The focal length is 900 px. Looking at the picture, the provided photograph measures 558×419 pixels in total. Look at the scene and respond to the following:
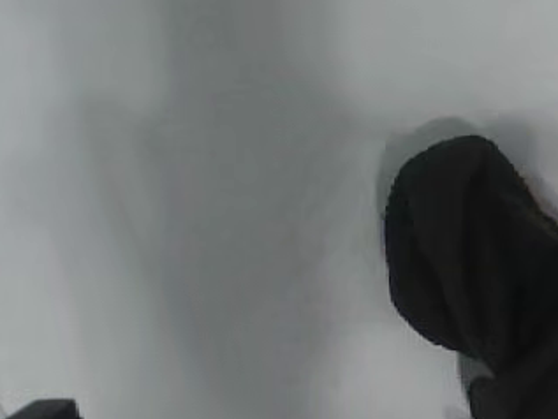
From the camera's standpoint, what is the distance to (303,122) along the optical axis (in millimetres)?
268

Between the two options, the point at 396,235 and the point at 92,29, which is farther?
the point at 92,29

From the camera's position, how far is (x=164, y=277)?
0.951ft

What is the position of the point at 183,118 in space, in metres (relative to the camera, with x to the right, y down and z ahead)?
(-0.029, -0.028, 0.286)

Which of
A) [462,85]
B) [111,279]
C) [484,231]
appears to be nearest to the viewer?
[484,231]

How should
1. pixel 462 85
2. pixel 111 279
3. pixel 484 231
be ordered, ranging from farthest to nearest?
1. pixel 111 279
2. pixel 462 85
3. pixel 484 231

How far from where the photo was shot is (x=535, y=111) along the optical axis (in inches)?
9.36

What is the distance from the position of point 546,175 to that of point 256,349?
0.335 ft

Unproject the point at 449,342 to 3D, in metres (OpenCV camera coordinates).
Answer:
(0.042, 0.033, 0.219)

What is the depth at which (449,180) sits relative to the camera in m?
0.215

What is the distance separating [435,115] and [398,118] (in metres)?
0.011

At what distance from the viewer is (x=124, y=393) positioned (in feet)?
0.971

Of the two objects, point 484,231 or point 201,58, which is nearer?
point 484,231

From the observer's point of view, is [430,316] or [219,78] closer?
[430,316]

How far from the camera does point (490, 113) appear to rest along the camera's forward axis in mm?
244

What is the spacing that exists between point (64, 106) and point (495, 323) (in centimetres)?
16.5

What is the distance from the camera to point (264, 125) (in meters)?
0.274

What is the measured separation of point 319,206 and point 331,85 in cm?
3.6

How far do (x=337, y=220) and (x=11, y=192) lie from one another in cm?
11.6

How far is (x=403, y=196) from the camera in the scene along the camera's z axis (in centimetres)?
22.9

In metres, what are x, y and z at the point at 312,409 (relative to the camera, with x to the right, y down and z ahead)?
(0.010, 0.060, 0.268)

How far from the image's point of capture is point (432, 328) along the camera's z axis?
0.221 metres

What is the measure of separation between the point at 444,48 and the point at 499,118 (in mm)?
25
